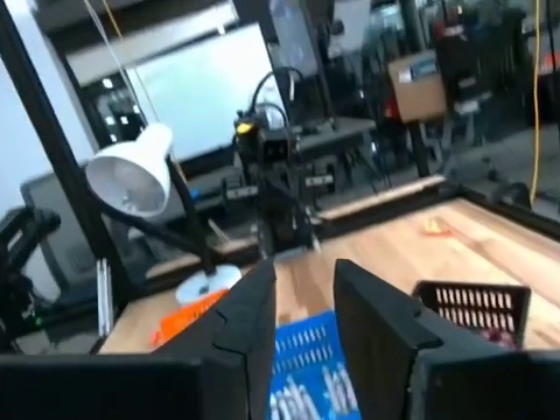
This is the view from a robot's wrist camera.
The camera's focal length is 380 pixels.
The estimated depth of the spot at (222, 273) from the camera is 71.4 centimetres.
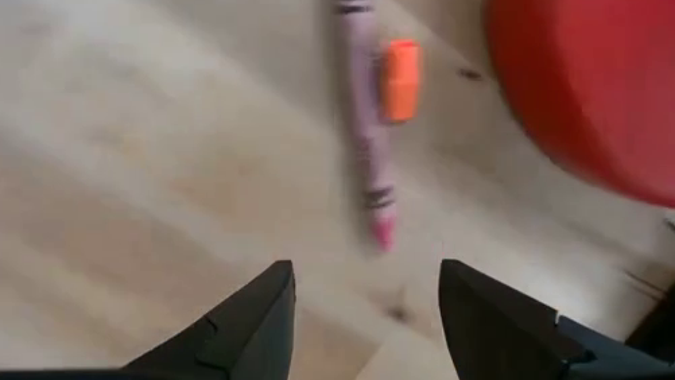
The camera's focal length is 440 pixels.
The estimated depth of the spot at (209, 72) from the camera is 13.9 centimetres.
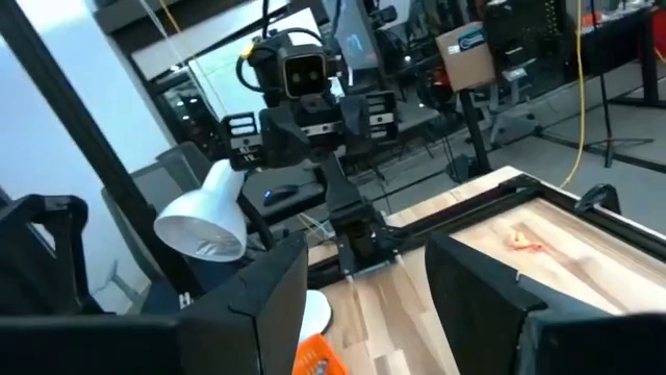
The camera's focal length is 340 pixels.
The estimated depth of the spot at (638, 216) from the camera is 169.2 centimetres.
